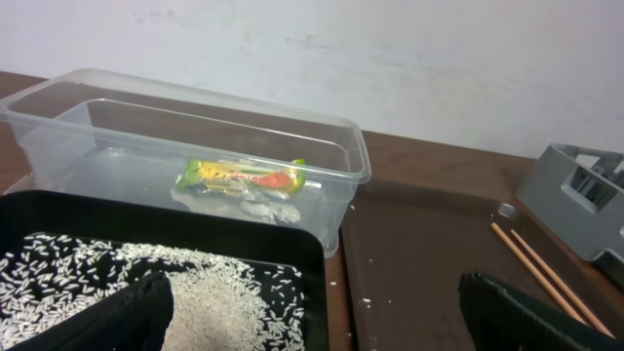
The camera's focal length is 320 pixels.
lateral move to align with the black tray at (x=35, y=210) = Left: 24 cm.
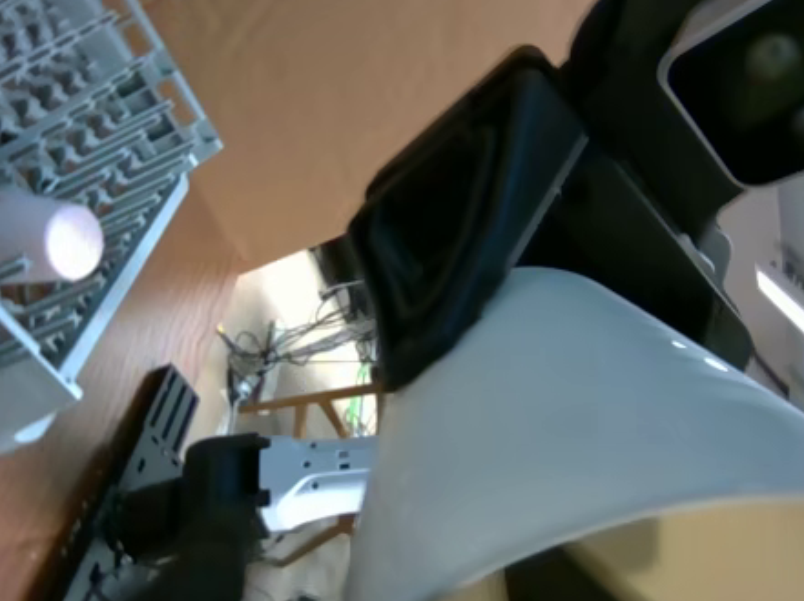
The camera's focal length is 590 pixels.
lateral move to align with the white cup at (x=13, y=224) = Left: 26 cm.
